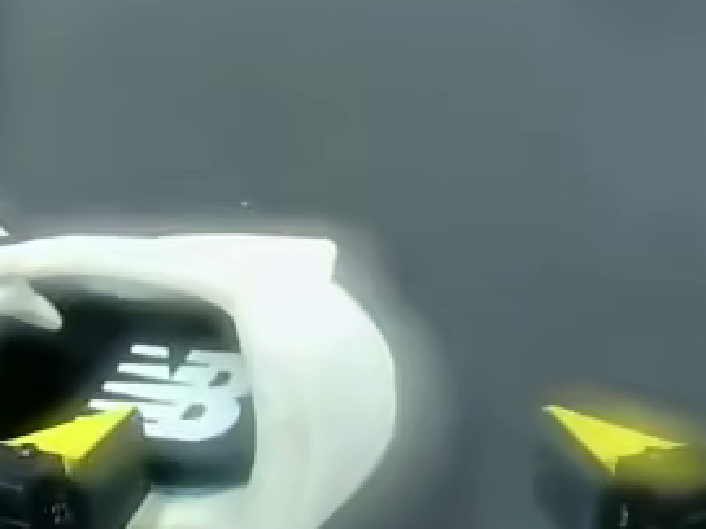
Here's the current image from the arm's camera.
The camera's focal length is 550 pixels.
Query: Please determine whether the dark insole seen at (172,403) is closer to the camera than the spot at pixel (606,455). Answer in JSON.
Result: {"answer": false}
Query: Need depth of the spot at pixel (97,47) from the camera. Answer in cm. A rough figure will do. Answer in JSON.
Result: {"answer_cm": 20}
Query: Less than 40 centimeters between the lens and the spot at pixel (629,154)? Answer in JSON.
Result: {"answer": true}
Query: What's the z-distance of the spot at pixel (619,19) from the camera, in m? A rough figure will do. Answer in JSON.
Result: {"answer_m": 0.21}
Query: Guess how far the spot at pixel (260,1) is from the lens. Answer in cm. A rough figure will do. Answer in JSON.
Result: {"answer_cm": 20}
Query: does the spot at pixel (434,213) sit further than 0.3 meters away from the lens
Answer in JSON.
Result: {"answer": false}
